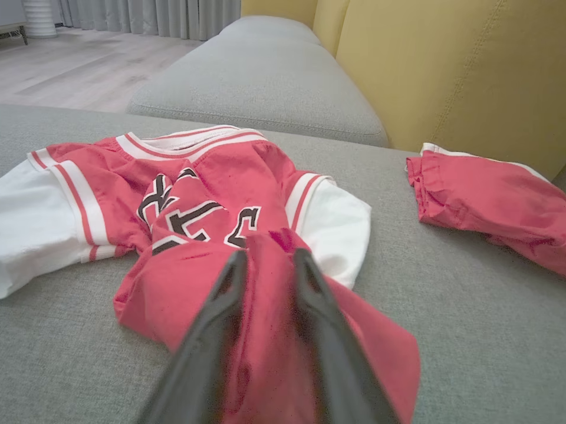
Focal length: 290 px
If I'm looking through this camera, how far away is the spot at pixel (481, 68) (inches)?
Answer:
19 in
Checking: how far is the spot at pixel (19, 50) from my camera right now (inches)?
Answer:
84 in
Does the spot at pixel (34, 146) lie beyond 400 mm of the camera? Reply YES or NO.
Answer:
NO
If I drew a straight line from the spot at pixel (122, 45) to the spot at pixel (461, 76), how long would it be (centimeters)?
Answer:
304 cm
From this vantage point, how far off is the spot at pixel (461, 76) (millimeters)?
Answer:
507 mm
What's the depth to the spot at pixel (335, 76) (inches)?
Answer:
34 in
